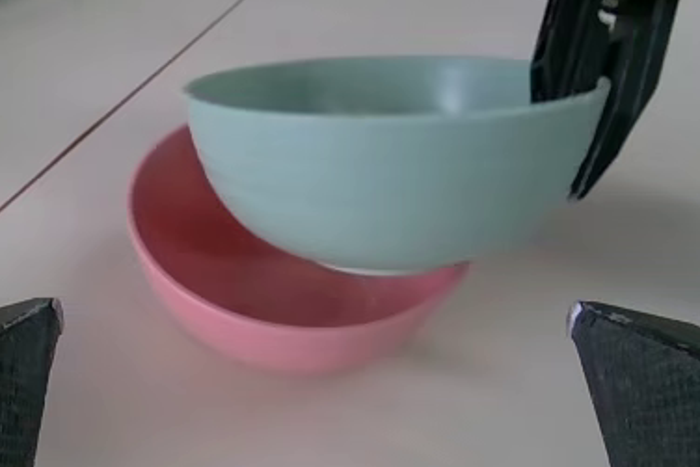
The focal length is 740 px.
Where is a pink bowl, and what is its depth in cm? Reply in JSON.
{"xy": [323, 332], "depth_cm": 20.8}
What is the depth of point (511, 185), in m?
0.182
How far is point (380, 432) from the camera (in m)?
0.244
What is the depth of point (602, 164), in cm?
20.9
